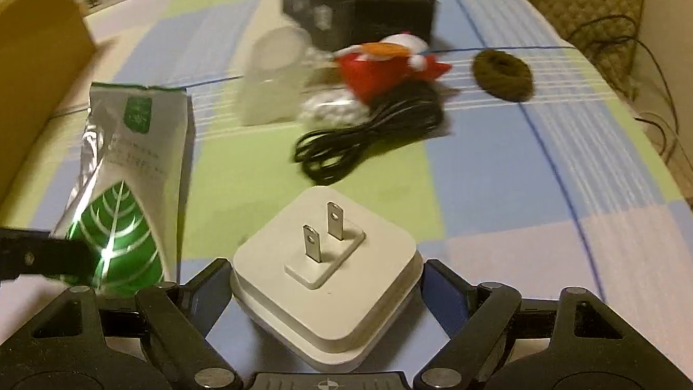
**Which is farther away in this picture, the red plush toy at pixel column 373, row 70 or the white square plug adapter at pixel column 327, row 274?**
The red plush toy

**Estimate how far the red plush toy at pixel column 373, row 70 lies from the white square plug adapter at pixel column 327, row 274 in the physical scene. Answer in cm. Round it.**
About 14 cm

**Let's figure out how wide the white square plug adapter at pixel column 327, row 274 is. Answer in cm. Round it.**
About 6 cm

